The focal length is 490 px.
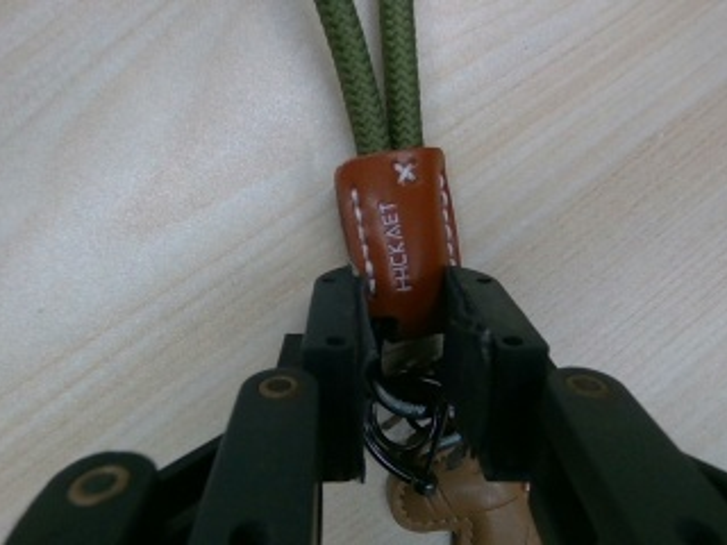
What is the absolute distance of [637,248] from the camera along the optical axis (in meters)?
0.12

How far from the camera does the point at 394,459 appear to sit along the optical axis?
89 millimetres

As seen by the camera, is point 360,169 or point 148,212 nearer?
point 360,169

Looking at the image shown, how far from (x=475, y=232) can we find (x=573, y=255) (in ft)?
0.08

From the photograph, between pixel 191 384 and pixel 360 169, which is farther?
pixel 191 384

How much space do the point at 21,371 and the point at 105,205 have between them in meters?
0.04

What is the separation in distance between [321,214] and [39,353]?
0.221 feet

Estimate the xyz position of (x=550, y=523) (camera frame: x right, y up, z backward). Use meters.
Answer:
(0.025, -0.034, -0.066)

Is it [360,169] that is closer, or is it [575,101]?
[360,169]

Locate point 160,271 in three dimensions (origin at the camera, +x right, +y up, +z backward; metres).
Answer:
(-0.044, 0.000, -0.107)

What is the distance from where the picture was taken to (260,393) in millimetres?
66

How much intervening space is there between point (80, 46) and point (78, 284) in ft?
0.16

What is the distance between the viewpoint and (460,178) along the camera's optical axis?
0.11 meters

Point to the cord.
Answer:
[366, 73]

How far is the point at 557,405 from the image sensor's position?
65 mm

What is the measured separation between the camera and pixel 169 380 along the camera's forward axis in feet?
0.36

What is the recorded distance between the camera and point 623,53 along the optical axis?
0.12 m

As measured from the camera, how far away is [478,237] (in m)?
0.11
